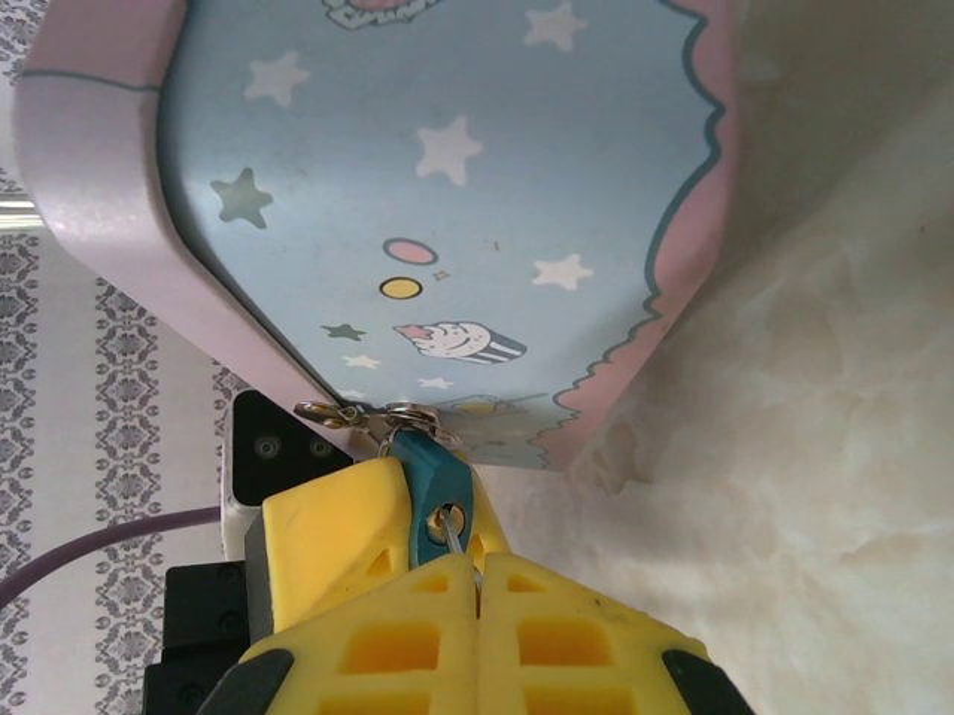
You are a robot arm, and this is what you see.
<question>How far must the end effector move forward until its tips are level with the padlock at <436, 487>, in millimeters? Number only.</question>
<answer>22</answer>
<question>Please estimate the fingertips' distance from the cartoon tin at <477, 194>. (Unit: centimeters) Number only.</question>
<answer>6.2</answer>
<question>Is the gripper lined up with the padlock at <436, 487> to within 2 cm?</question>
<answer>yep</answer>
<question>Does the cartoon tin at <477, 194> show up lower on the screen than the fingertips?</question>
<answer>nope</answer>
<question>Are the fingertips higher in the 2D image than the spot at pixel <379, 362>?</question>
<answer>nope</answer>
